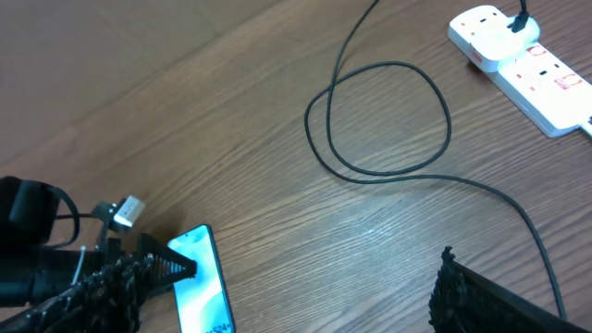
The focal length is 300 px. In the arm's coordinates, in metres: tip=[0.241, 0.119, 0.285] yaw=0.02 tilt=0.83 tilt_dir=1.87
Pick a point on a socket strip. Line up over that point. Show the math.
Socket strip: at (548, 91)
Spot straight below the gripper: (365, 279)
Error right in the picture ≈ 0.227 m
Error up in the picture ≈ 0.206 m
Picture right, in the arm's axes = (cos(yaw), sin(yaw)) = (cos(0.02), sin(0.02)) = (1.000, 0.020)
Picture up, in the arm's axes = (-sin(yaw), cos(yaw)) = (-0.020, 1.000)
Move = error right · picture right + error up · picture up = 0.227 · (1.000, 0.020) + 0.206 · (-0.020, 1.000) = (0.223, 0.211) m
Target = tip + move = (0.241, 0.119) + (0.223, 0.211) = (0.464, 0.330) m
Distance to move = √(0.223² + 0.211²) = 0.307 m
Lined up before the move (within 0.02 m)? 0.307 ≥ 0.02, so no
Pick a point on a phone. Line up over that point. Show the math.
Phone: at (204, 311)
Spot straight below the gripper: (365, 279)
Error right in the picture ≈ -0.215 m
Error up in the picture ≈ -0.042 m
Picture right, in the arm's axes = (cos(yaw), sin(yaw)) = (cos(0.02), sin(0.02)) = (1.000, 0.020)
Picture up, in the arm's axes = (-sin(yaw), cos(yaw)) = (-0.020, 1.000)
Move = error right · picture right + error up · picture up = -0.215 · (1.000, 0.020) + (-0.042) · (-0.020, 1.000) = (-0.214, -0.046) m
Target = tip + move = (0.241, 0.119) + (-0.214, -0.046) = (0.027, 0.073) m
Distance to move = √((-0.214)² + (-0.046)²) = 0.219 m
Lined up before the move (within 0.02 m)? 0.219 ≥ 0.02, so no
